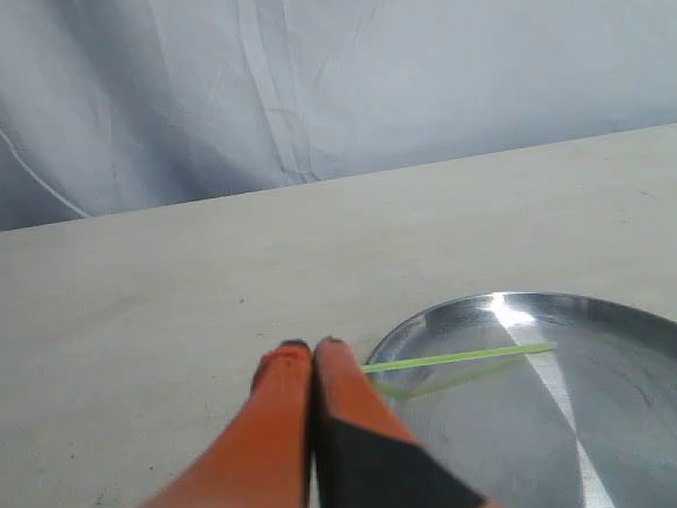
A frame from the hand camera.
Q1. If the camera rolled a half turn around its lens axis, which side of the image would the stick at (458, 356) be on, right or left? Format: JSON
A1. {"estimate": "left"}

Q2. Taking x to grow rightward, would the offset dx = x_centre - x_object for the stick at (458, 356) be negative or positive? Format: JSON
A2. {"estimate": "negative"}

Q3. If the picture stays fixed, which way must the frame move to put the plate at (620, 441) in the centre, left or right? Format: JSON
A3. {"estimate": "right"}

